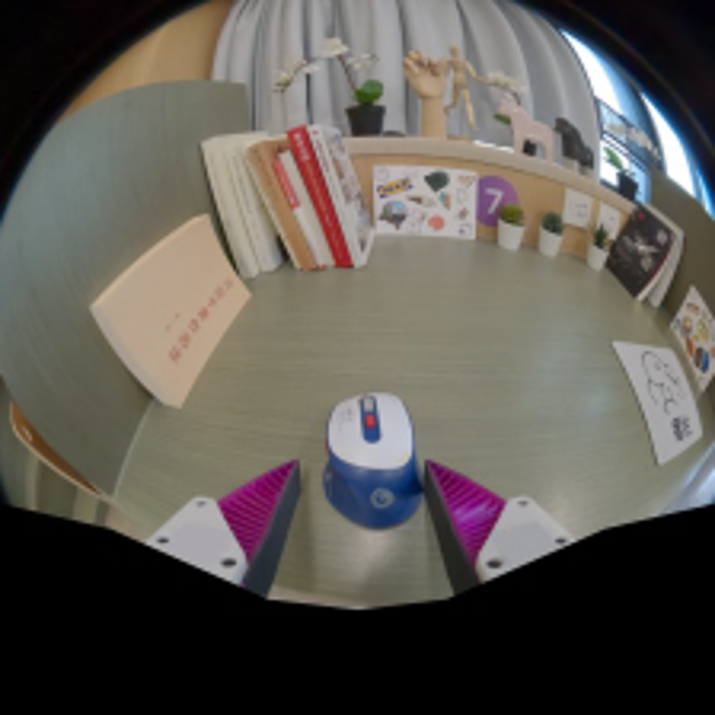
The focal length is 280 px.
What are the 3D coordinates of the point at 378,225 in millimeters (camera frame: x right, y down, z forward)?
(41, -267, 522)

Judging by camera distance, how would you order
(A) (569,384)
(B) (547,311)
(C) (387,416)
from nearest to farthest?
1. (C) (387,416)
2. (A) (569,384)
3. (B) (547,311)

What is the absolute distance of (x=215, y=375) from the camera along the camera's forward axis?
29.2 centimetres

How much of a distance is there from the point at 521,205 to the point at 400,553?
62.6 cm

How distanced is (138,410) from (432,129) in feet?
2.27

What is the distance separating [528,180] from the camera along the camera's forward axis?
40.4 cm

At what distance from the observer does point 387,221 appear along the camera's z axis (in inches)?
20.29

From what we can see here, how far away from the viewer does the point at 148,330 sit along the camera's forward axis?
229 mm

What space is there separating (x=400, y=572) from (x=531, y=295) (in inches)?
15.72

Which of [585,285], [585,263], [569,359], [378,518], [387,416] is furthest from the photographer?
[585,263]

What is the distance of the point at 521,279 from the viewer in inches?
15.42

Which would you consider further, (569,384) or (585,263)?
(585,263)

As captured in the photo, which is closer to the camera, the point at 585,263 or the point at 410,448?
the point at 410,448

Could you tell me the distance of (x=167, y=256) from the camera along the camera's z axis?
249 millimetres

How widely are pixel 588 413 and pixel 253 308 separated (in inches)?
17.56

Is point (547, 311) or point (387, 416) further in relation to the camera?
point (547, 311)

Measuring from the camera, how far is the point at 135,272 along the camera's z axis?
0.21 meters

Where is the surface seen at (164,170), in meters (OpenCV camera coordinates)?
(-0.253, -0.242, 0.228)

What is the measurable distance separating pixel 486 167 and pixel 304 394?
1.748ft

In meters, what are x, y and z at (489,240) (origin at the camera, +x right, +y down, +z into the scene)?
(0.278, -0.244, 0.506)

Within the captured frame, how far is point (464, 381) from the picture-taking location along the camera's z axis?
0.854 feet

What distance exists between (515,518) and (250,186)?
476 millimetres

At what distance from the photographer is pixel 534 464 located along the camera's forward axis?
189mm
